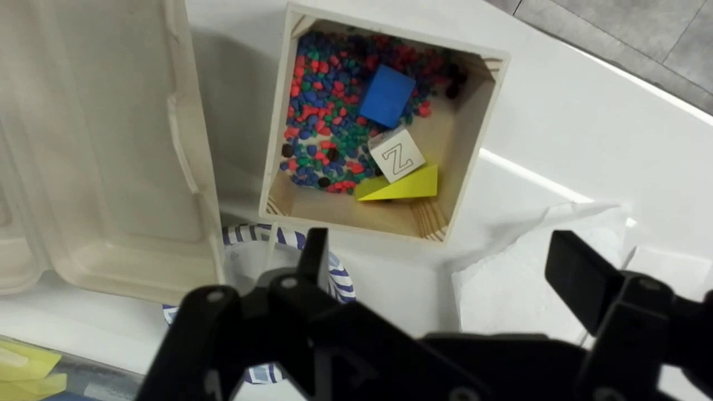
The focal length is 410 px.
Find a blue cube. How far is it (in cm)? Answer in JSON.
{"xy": [390, 87], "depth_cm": 27.8}
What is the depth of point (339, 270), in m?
0.32
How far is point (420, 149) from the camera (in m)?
0.32
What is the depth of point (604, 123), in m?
0.32
